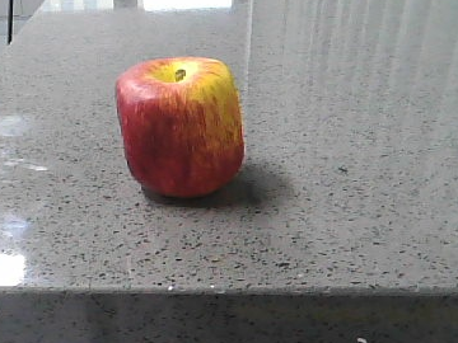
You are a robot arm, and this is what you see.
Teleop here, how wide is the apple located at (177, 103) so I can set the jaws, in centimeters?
6.0 cm, roughly.

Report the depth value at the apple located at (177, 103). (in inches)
Looks like 11.8 in.

